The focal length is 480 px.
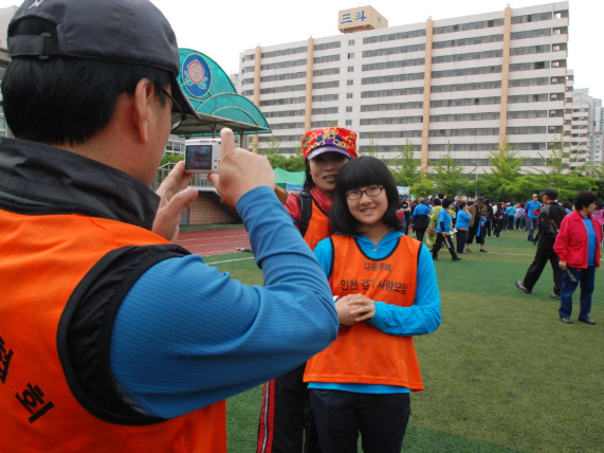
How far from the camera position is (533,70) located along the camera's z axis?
6264 centimetres

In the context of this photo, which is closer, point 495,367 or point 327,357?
point 327,357

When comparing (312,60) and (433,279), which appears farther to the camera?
(312,60)

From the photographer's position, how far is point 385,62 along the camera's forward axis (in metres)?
71.8

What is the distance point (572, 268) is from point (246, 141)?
18014 mm

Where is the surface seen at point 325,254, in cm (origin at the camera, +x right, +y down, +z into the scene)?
(11, 13, 219)

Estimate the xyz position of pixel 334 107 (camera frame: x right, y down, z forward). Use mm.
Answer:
(5156, -18777, 75407)

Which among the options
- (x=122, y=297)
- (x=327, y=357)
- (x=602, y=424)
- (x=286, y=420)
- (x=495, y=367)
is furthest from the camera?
(x=495, y=367)

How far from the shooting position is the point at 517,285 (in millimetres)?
9519

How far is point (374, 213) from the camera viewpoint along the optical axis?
223 centimetres

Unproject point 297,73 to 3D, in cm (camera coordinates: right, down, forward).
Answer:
(-71, -2498, 7794)

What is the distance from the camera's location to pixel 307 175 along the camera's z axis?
9.11 feet

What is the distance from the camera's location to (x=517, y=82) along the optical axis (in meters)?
63.8

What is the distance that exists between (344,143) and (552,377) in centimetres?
372

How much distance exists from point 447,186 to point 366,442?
52.0m

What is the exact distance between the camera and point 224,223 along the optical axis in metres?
25.8

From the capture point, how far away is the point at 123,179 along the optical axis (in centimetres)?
85

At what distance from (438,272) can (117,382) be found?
11290mm

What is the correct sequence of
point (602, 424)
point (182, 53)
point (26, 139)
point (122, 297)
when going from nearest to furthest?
point (122, 297) < point (26, 139) < point (602, 424) < point (182, 53)

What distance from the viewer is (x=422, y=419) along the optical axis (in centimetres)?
385

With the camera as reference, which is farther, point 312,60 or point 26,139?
point 312,60

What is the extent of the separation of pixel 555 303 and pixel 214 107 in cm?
1414

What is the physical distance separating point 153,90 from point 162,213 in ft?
1.56
